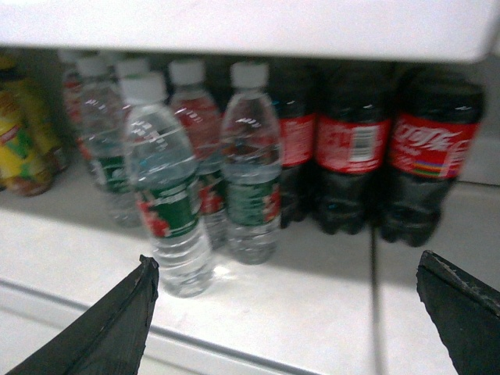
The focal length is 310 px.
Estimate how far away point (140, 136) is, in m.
0.251
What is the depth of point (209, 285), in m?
0.350
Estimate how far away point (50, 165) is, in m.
0.530
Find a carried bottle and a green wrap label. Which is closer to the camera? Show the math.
Carried bottle: at (162, 164), depth: about 25.4 cm
Green wrap label: at (252, 203), depth: about 32.3 cm
Depths: 25.4 < 32.3
Closer to the camera: carried bottle
